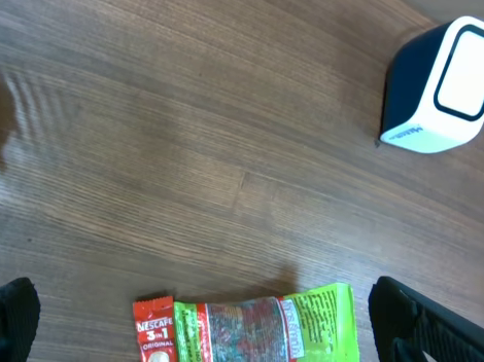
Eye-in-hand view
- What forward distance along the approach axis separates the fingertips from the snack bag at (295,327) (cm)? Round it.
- 13 cm
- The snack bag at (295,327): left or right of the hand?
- right
